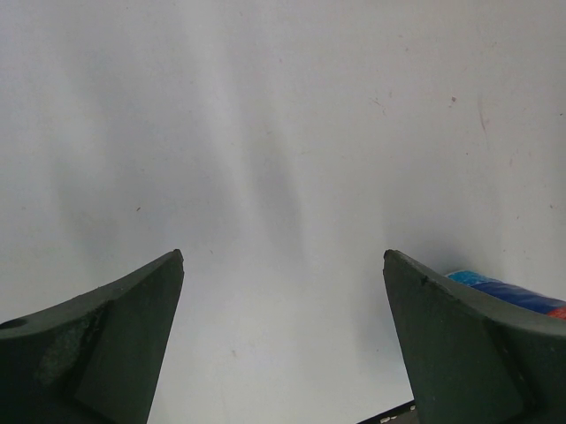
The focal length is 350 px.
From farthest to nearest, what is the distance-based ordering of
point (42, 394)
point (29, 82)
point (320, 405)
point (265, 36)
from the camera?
point (320, 405) → point (265, 36) → point (29, 82) → point (42, 394)

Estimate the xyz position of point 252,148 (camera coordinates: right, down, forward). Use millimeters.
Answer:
(-23, -46, 242)

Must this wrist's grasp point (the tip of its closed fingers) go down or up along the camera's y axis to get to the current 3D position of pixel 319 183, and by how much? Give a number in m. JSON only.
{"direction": "up", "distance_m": 0.041}

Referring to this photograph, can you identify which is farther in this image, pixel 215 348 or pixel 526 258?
pixel 526 258

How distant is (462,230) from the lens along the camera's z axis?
0.970ft

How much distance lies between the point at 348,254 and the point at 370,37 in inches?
6.51

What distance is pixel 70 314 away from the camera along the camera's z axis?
0.081 metres

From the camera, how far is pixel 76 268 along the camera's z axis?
220 mm

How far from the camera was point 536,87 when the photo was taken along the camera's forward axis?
303mm

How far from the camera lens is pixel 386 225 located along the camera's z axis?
27.6 cm

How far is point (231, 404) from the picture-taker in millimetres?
256

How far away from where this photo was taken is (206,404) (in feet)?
0.824

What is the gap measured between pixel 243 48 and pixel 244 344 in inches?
8.27

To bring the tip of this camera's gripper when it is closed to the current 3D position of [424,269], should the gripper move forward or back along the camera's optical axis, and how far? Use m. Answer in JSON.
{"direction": "back", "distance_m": 0.032}

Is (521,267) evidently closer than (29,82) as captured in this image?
No

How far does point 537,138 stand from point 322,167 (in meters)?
0.209

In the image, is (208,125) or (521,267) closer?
(208,125)

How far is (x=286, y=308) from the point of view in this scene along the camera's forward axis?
0.854ft

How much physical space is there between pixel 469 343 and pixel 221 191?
0.187m

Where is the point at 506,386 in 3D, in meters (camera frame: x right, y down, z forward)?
(0.043, 0.034, 0.067)

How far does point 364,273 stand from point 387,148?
10.0 centimetres

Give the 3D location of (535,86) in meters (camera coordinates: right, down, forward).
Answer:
(0.220, -0.114, 0.302)

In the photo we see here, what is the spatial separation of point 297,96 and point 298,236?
0.332 ft

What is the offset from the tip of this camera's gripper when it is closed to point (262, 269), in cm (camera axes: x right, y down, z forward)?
(-1.6, 2.2, 10.3)

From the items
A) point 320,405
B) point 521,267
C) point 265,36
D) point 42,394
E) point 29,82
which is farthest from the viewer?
point 521,267

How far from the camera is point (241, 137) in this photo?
9.43 inches

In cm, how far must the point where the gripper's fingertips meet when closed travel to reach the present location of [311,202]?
11.3
